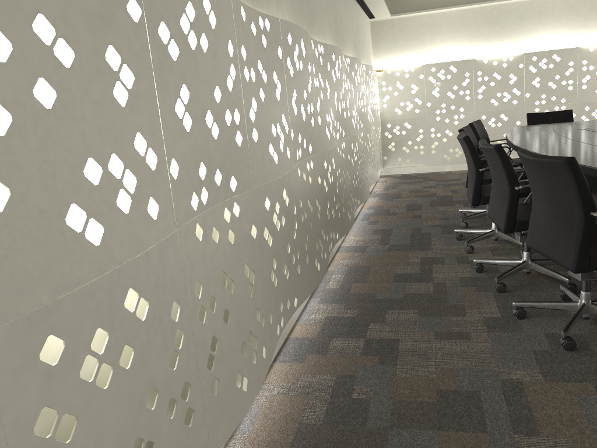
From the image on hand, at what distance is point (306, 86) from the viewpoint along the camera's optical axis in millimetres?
2713

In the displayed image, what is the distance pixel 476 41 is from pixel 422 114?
3.62 feet

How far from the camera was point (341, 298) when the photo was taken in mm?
2783

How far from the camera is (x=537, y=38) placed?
6.36 metres

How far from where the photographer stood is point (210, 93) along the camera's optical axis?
1.50m

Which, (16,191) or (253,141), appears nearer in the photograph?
(16,191)

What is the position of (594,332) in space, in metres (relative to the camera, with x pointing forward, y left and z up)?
(2.15, -1.23, -0.45)

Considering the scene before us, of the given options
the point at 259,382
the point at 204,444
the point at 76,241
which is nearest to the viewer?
the point at 76,241

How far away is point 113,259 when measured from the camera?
98 centimetres

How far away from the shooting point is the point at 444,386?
1.86 m

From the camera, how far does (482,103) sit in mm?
6546

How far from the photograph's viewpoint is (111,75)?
103cm

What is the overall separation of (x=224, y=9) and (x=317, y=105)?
5.55 ft

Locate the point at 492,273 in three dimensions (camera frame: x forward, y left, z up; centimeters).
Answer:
(295, -111, -28)

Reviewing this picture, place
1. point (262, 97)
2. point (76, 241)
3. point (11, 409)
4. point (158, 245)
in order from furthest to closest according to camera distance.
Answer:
point (262, 97)
point (158, 245)
point (76, 241)
point (11, 409)

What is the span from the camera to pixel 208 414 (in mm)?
1402

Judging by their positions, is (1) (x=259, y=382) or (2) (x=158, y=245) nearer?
(2) (x=158, y=245)

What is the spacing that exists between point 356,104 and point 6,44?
3981mm

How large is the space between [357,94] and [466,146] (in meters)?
1.68

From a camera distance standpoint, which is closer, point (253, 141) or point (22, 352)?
point (22, 352)

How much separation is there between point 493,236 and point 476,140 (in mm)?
1047

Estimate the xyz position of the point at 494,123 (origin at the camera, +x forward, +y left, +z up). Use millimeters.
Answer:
(6566, -2492, 1270)

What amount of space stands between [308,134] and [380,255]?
1.12 metres
